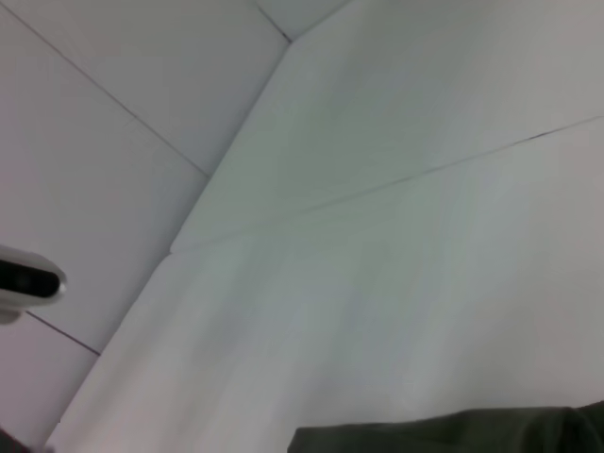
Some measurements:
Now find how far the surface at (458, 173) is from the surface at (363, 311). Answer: 154mm
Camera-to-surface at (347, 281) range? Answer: 539mm
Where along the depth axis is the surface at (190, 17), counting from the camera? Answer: 1173mm
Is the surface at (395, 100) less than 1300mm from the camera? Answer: yes
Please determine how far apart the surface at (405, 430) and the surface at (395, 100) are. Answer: 459mm
